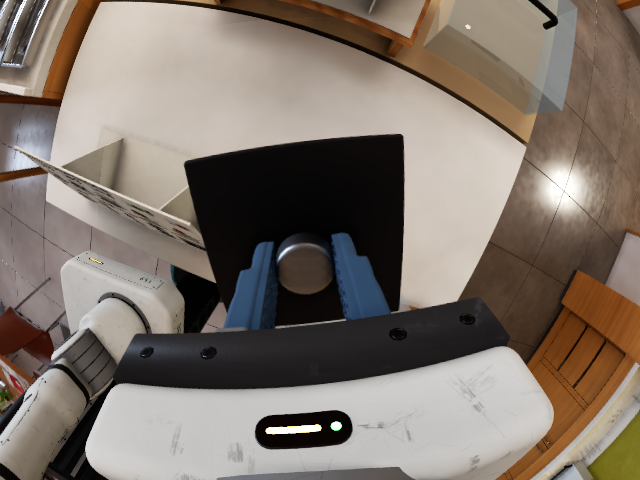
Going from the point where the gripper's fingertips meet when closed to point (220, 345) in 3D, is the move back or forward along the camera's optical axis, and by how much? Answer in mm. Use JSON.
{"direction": "back", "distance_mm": 93}

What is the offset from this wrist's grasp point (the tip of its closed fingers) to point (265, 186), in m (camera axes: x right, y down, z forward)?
(-0.021, -0.037, -0.012)

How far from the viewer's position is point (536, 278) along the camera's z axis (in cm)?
153.4

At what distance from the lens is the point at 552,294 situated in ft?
5.179

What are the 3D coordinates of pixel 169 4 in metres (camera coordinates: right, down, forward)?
(-0.355, -0.556, 0.437)

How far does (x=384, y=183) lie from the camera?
0.155 metres

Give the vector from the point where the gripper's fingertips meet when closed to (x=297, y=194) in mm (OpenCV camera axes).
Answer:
(-4, -32, -9)

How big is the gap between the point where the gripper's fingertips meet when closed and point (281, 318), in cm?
5.9

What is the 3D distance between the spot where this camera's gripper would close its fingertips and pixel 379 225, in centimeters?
4.7

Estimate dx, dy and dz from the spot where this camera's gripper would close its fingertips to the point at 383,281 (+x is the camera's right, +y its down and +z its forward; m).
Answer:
(0.051, 0.020, 0.021)

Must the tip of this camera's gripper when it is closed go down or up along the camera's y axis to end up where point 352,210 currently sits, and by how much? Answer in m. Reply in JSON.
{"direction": "up", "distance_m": 0.024}

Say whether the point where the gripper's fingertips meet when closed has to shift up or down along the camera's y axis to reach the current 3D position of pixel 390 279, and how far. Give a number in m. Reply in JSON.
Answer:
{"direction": "down", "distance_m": 0.019}

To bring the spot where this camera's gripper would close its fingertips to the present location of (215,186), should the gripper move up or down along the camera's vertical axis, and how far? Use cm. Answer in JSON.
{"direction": "up", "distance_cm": 3.7}

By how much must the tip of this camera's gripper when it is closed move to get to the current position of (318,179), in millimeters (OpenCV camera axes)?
(8, -40, -12)

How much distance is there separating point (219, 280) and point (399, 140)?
5.49 inches

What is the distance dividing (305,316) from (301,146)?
114 millimetres

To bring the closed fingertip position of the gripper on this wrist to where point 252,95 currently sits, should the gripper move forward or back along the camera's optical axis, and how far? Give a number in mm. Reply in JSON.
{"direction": "forward", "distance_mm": 353}

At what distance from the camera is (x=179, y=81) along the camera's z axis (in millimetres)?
500

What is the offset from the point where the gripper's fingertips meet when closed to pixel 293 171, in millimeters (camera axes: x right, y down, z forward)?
(-5, -44, -15)

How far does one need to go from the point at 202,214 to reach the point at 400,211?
0.117m
